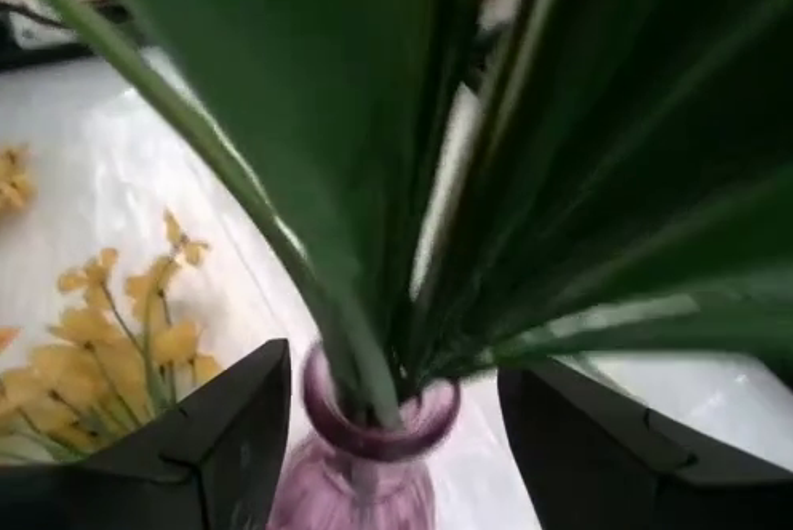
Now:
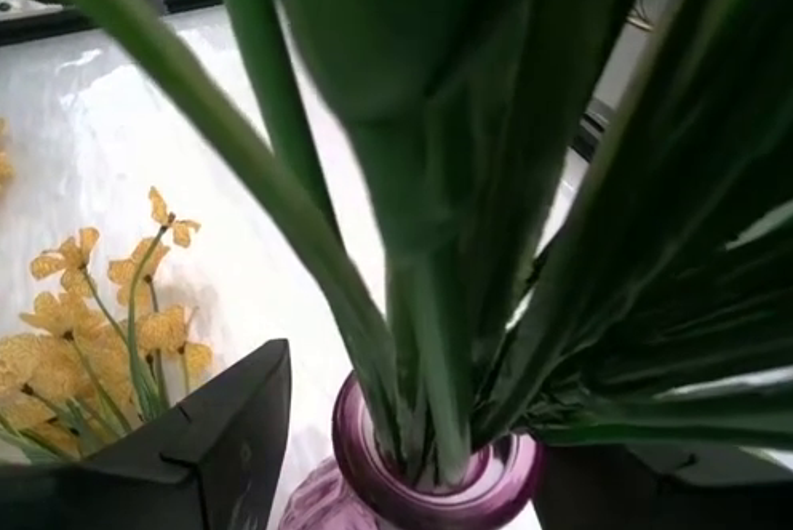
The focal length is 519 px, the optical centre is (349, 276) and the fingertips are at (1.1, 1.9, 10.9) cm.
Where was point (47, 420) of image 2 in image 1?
[70, 423]
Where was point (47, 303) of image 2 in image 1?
[71, 317]
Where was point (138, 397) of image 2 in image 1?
[152, 404]
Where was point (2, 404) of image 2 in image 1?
[30, 408]
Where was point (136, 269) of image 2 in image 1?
[150, 285]
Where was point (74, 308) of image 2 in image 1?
[95, 321]
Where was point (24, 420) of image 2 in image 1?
[50, 422]
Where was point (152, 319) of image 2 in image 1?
[166, 332]
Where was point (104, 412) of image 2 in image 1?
[121, 416]
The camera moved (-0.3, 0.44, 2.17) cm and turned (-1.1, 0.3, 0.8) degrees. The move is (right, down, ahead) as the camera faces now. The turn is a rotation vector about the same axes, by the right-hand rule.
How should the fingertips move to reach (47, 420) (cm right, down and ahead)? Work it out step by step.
Same point in image 1: (70, 423)
Lens distortion: small
With the camera's turn undone = (70, 423) rotated by (1.1, -0.3, -0.8) degrees = (70, 417)
Parallax in x = 70 - 47 = 23 px
Pixels from centre = 70 - 349 = -279 px
Depth = (focal length * move right - pixels from centre * move ahead) / parallax = (519 * (-0.3) - (-279) * 2.17) / 23 = (-155.7 - (-605.43)) / 23 = 449.73 / 23 = 19.6 cm
Right of the camera: about -11.6 cm
Down from the camera: about 5.5 cm
Offset = (right, down, depth) - fingertips = (-11.6, 5.5, 19.6) - (1.1, 1.9, 10.9) = (-12.7, 3.6, 8.7) cm
Between the fingers? no
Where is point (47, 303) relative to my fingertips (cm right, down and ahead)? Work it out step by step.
Same point in image 1: (71, 317)
Lens distortion: small
With the camera's turn undone = (71, 317) rotated by (1.1, -0.3, -0.8) degrees = (68, 311)
Parallax in x = 68 - 47 = 21 px
Pixels from centre = 68 - 349 = -281 px
Depth = (focal length * move right - pixels from centre * move ahead) / parallax = (519 * (-0.3) - (-281) * 2.17) / 21 = (-155.7 - (-609.77)) / 21 = 454.07 / 21 = 21.6 cm
Right of the camera = (x - centre x) * depth / focal length = (47 - 349) * 21.6 / 519 = -12.6 cm
Down from the camera = (y - centre y) * depth / focal length = (303 - 276) * 21.6 / 519 = 1.1 cm
Offset = (right, down, depth) - fingertips = (-12.6, 1.1, 21.6) - (1.1, 1.9, 10.9) = (-13.7, -0.8, 10.7) cm
Between the fingers? no
